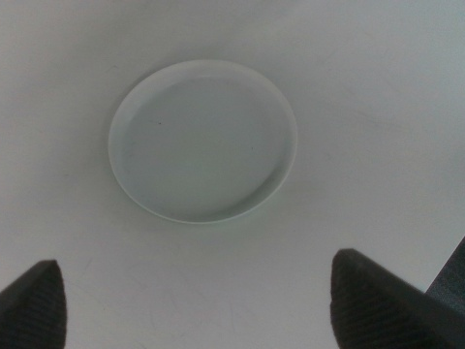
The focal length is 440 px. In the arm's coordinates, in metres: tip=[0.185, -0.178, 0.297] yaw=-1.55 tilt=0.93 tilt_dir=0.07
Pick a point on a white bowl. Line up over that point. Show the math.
White bowl: at (202, 131)
Going straight down, the gripper lands: below the picture
Gap right in the picture: about -0.004 m
Gap up in the picture: about 0.242 m
Picture right, in the arm's axes = (cos(yaw), sin(yaw)) = (cos(-1.55), sin(-1.55)) = (0.021, -1.000)
Picture up, in the arm's axes = (-sin(yaw), cos(yaw)) = (1.000, 0.021)
Move = gap right * picture right + gap up * picture up = -0.004 * (0.021, -1.000) + 0.242 * (1.000, 0.021) = (0.242, 0.009) m
Goal = tip + move = (0.185, -0.178) + (0.242, 0.009) = (0.427, -0.169) m
Distance to move = sqrt(0.242^2 + 0.009^2) = 0.242 m
Already lined up (within 0.02 m)? 0.242 >= 0.02, so no
